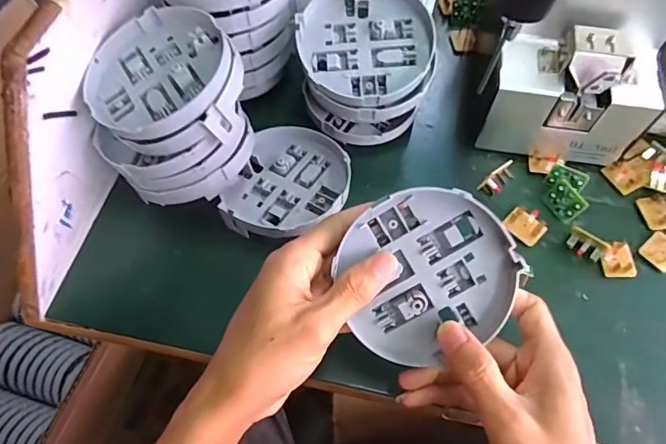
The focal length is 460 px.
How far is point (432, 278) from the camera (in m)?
0.271
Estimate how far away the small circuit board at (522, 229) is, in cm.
38.1
